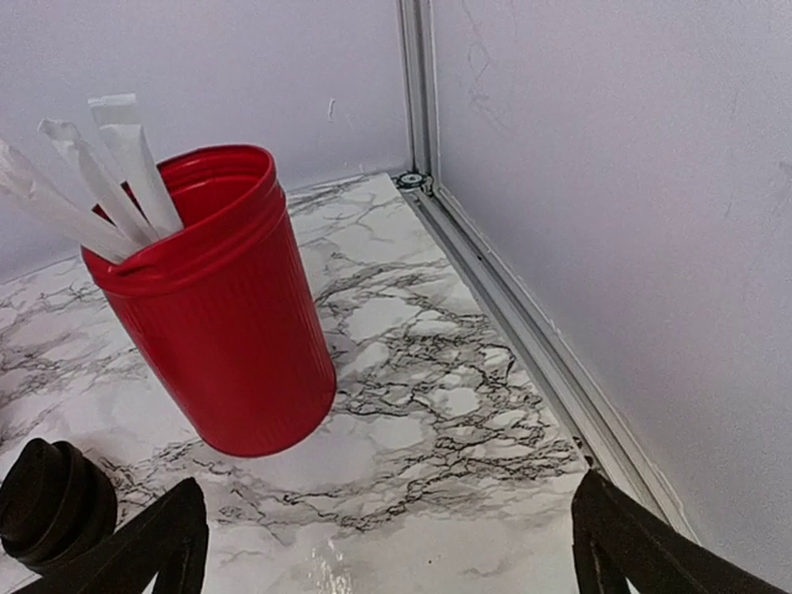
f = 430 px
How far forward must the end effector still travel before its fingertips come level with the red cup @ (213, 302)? About 8.8 cm, forward only.
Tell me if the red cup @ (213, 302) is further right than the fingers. Nope
